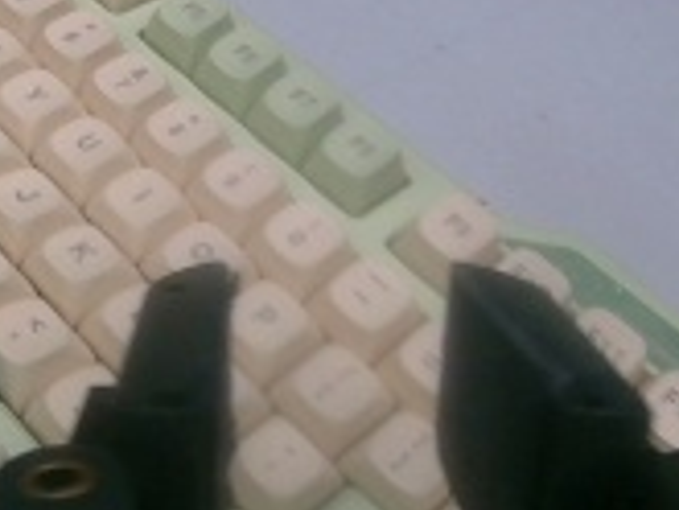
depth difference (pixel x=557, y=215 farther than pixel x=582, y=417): 19cm
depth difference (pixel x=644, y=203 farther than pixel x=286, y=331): 11cm
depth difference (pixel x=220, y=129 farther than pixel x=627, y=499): 12cm
